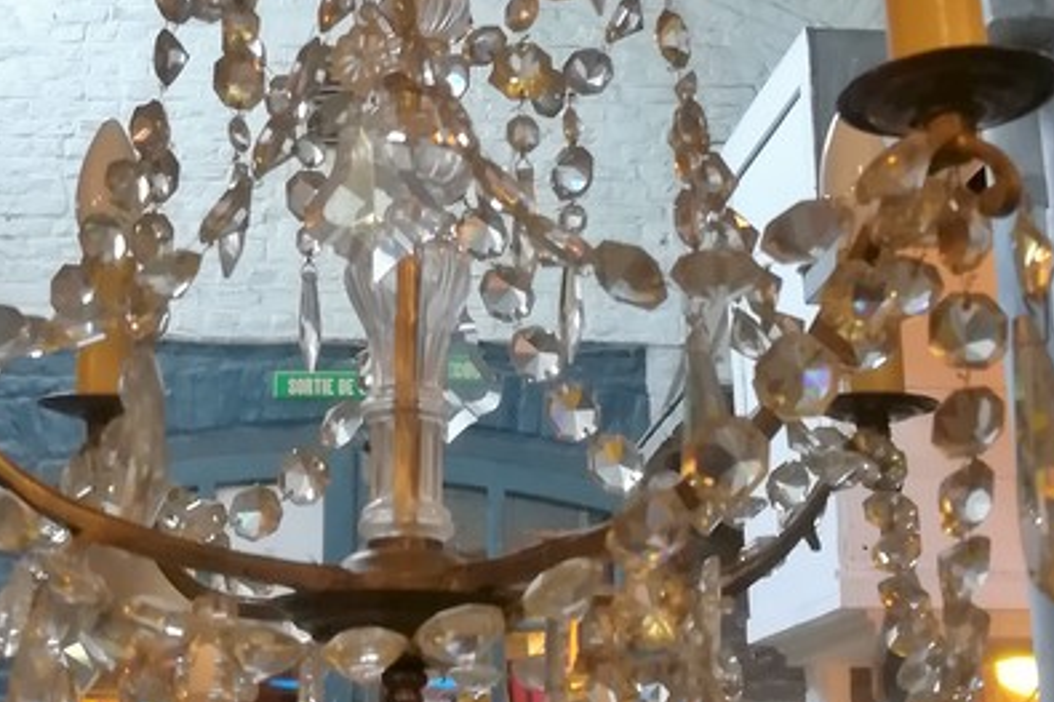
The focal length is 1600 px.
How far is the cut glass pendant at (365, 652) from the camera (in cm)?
42.4
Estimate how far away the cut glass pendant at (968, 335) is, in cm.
44.2
